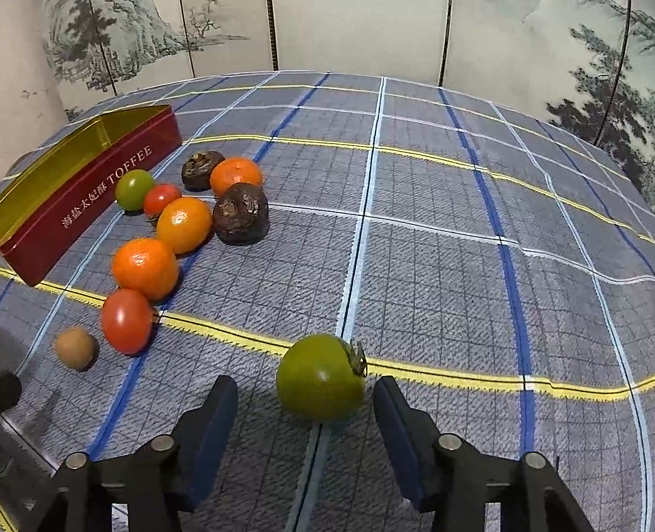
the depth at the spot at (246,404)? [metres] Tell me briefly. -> From the viewpoint of this photo, the spot at (246,404) is 0.128 m away.
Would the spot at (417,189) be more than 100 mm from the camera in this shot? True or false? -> True.
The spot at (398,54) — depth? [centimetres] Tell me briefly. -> The depth of the spot at (398,54) is 71.9 cm.
